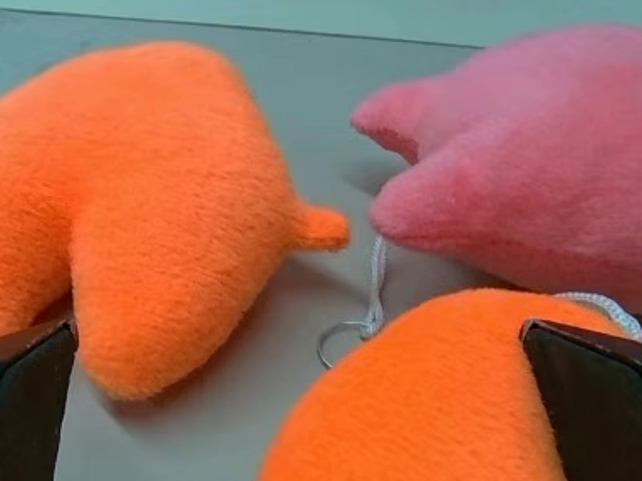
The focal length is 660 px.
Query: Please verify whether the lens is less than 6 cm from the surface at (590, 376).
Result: no
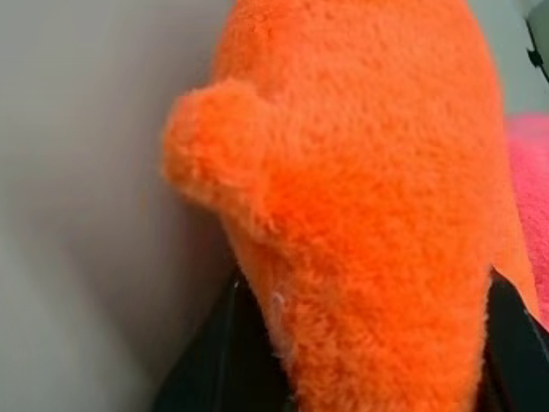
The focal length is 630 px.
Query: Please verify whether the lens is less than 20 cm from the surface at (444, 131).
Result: yes
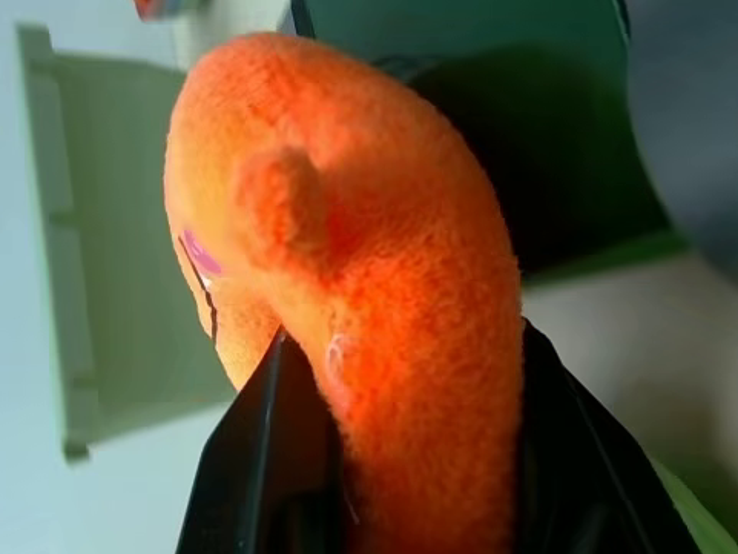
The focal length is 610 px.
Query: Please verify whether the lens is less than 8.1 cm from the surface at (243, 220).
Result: yes
